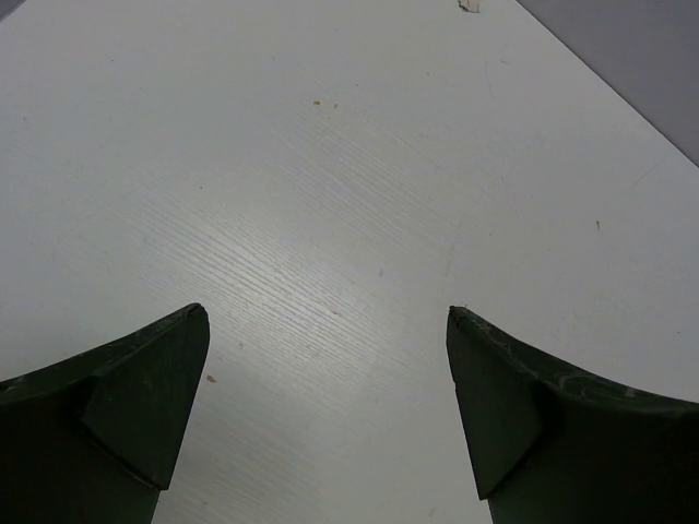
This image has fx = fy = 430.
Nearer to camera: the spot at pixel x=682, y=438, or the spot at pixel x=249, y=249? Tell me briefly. The nearer one is the spot at pixel x=682, y=438.
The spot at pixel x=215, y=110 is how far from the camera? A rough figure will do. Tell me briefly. 33 cm or so.
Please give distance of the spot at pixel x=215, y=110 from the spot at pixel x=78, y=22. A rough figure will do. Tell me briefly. Looks like 11 cm.
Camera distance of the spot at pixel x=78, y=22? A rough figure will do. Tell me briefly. Somewhere near 31 cm.
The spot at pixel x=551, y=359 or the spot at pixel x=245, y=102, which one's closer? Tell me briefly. The spot at pixel x=551, y=359 is closest.
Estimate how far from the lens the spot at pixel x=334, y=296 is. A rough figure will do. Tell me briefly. The camera is 34 cm from the spot at pixel x=334, y=296.
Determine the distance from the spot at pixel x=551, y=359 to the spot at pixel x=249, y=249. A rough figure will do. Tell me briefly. That's roughly 25 cm.
